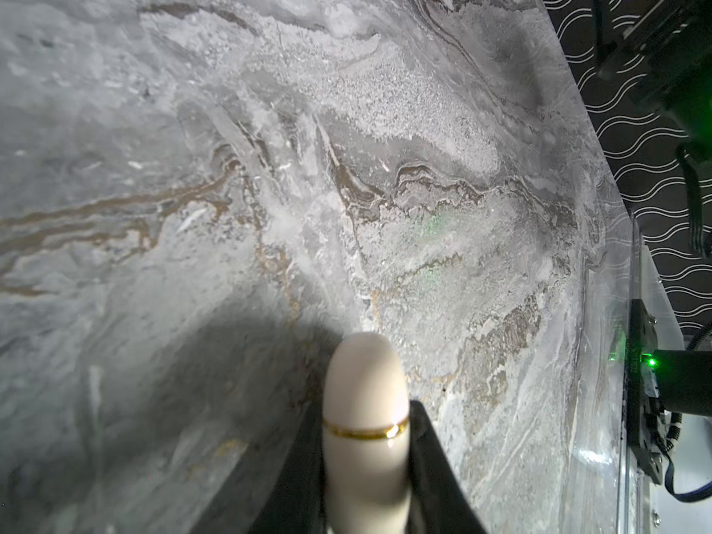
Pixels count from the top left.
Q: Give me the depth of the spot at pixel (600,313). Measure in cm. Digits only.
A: 31.0
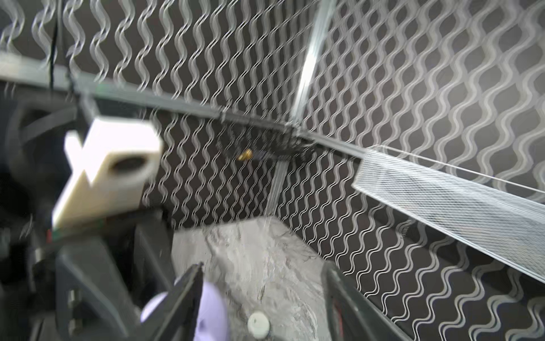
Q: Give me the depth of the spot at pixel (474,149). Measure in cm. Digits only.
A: 45.4
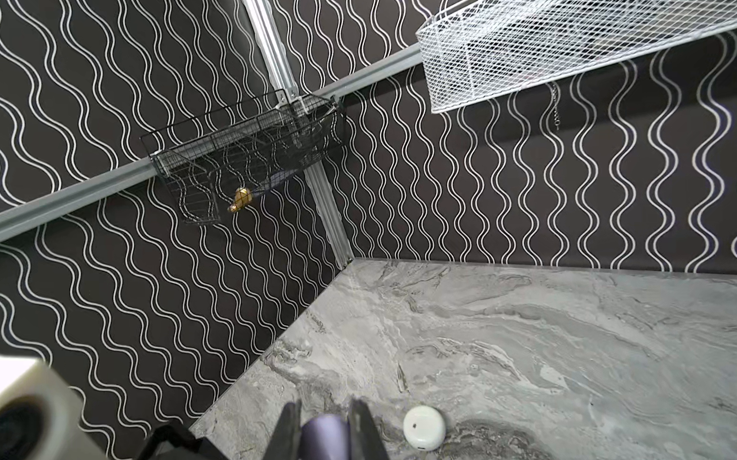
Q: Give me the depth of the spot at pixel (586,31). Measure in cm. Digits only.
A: 37.6
